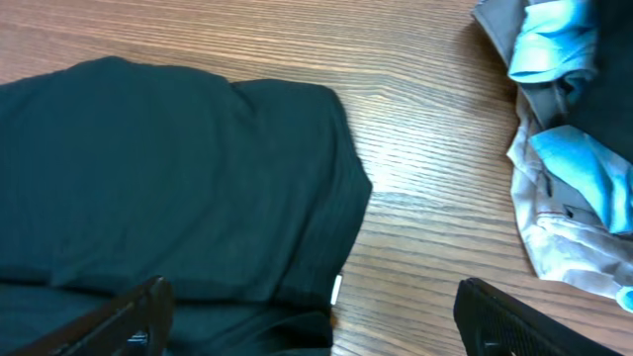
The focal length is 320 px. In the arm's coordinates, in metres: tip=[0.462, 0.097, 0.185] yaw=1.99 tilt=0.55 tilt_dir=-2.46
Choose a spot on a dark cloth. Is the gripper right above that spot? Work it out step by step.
Dark cloth: pixel (183, 176)
Where the gripper would land: (348, 238)
Gap right in the picture ≈ -0.160 m
Gap up in the picture ≈ 0.057 m
Picture right, in the arm's axes = (cos(yaw), sin(yaw)) = (cos(1.99), sin(1.99)) = (-0.407, 0.913)
Picture up, in the arm's axes = (-sin(yaw), cos(yaw)) = (-0.913, -0.407)
Move = gap right × picture right + gap up × picture up = -0.160 × (-0.407, 0.913) + 0.057 × (-0.913, -0.407) = (0.013, -0.169) m
Goal = tip + move = (0.462, 0.097) + (0.013, -0.169) = (0.475, -0.072) m
Length of the move = √(0.013² + (-0.169)²) = 0.169 m
Lined up (within 0.02 m)? 0.169 ≥ 0.02, so no
